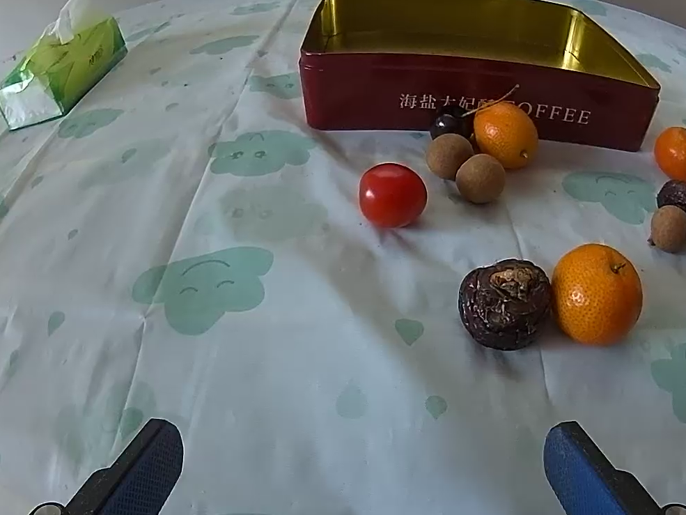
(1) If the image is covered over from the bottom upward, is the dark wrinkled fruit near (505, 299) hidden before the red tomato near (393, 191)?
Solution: Yes
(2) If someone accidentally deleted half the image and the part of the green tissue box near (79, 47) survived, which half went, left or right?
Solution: Right
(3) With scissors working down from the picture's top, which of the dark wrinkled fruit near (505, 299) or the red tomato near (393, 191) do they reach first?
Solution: The red tomato
